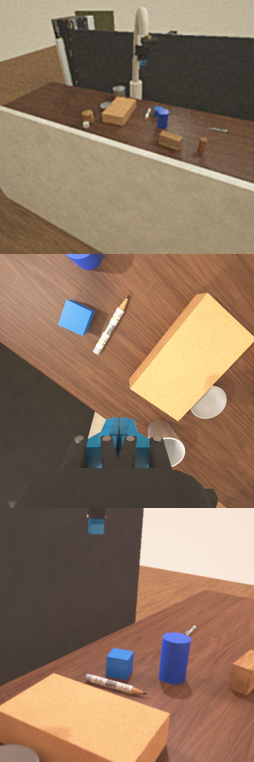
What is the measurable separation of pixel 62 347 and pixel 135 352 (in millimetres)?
145

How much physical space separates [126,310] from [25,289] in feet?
0.595

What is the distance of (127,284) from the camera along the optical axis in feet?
1.165

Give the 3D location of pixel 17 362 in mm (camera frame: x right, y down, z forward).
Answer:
(-539, -90, 986)

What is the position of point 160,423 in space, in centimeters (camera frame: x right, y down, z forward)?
(7.5, 9.5, 43.9)

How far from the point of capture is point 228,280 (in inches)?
13.96

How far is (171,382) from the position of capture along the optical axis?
366mm

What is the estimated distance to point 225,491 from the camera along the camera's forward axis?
1.796 feet

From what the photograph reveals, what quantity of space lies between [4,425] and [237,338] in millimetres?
726

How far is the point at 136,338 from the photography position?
0.390m

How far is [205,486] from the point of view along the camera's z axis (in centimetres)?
53.9

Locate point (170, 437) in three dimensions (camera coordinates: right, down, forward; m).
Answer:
(0.086, 0.109, 0.380)

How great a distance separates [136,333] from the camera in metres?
0.386

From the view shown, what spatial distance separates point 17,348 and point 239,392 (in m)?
0.481

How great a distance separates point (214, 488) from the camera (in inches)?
21.36

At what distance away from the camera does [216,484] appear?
537 millimetres

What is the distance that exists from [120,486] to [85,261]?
0.995 ft
